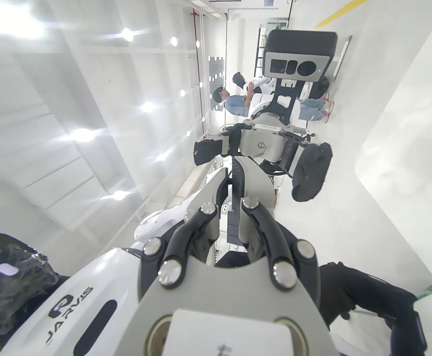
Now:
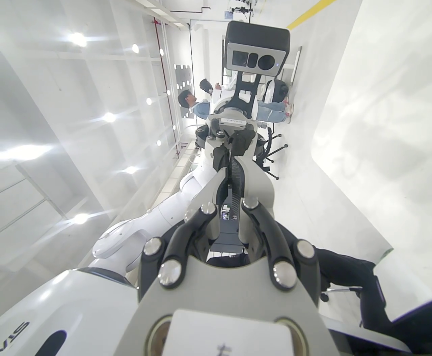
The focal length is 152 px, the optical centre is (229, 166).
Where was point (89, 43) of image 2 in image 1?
[135, 38]
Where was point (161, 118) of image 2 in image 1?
[192, 109]
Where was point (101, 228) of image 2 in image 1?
[134, 206]
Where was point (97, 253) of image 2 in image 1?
[137, 236]
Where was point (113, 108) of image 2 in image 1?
[151, 99]
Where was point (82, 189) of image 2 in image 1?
[123, 170]
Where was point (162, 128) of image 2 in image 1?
[192, 119]
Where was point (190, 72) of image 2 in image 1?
[223, 64]
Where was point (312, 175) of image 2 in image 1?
[346, 183]
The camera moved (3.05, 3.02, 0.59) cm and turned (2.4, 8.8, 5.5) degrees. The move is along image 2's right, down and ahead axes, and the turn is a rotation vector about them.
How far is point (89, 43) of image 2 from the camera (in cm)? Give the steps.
In image 1: (135, 38)
Lens distortion: small
With the camera's turn undone = (135, 38) rotated by (-2.4, -8.8, -5.5) degrees = (90, 45)
Disparity in y = 45 - 43 = 2 px, too small to triangulate
Depth by eye ~ 350.6 cm
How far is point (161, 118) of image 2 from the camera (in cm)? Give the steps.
In image 1: (192, 109)
Lens distortion: small
With the camera's turn undone = (192, 109) rotated by (-2.4, -8.8, -5.5) degrees = (162, 118)
Disparity in x = 162 - 161 = 1 px, too small to triangulate
Depth by eye ~ 575.7 cm
